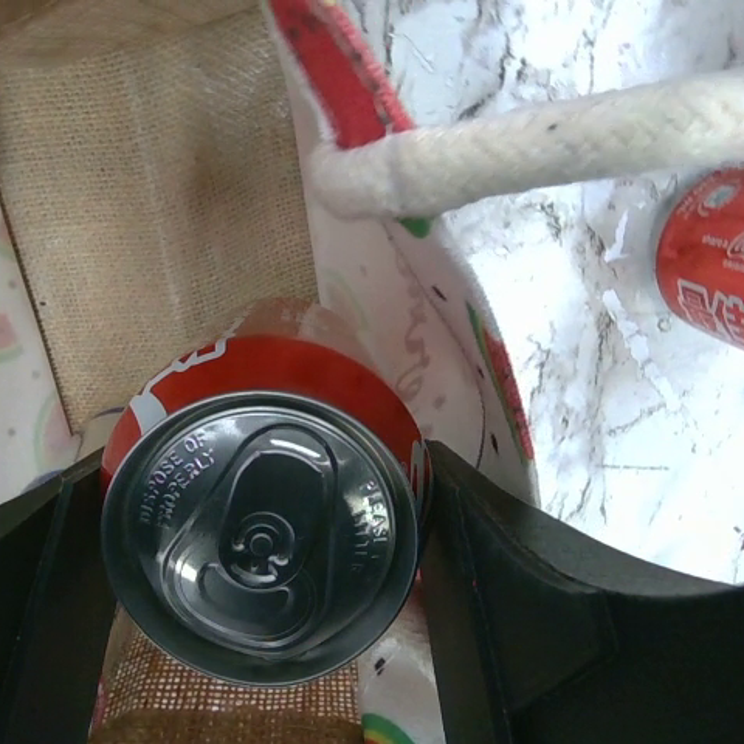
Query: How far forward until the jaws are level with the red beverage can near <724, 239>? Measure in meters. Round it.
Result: 0.07 m
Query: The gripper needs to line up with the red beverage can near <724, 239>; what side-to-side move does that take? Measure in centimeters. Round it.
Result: Right by 14 cm
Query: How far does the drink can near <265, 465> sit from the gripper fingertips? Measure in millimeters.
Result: 49 mm
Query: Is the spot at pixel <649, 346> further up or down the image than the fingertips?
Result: Up
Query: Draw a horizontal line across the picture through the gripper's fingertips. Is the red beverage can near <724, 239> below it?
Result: No
